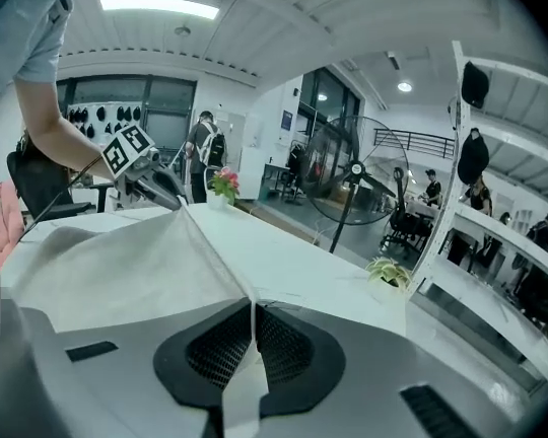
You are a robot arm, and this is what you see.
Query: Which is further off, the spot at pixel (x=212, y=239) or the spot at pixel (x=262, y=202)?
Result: the spot at pixel (x=262, y=202)
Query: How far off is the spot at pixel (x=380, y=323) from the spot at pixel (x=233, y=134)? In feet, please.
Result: 9.8 ft
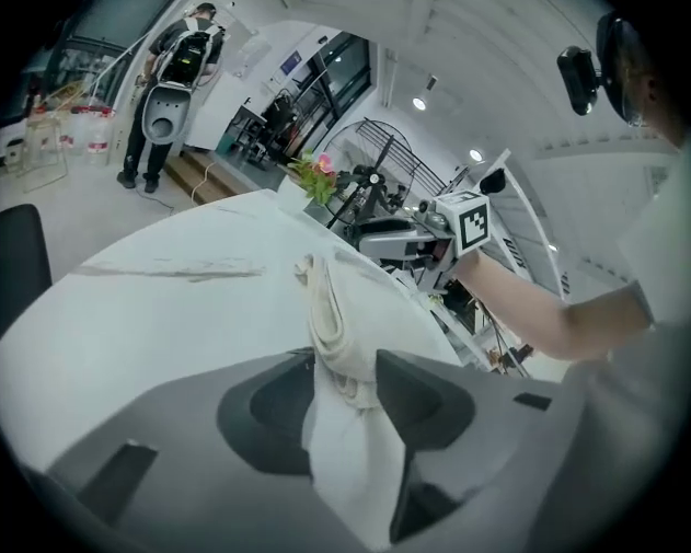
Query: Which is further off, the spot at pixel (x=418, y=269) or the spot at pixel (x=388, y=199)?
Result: the spot at pixel (x=388, y=199)
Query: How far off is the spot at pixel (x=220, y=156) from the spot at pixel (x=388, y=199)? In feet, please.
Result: 7.9 ft
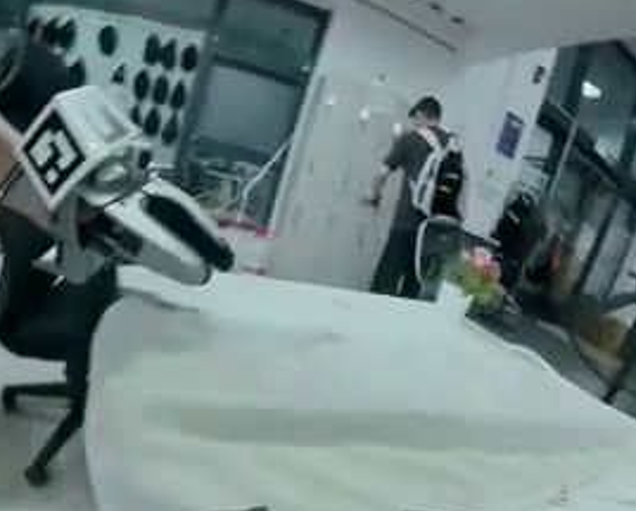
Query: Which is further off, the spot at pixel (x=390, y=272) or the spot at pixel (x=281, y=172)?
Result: the spot at pixel (x=281, y=172)
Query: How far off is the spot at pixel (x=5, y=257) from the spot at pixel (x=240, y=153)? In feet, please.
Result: 9.1 ft
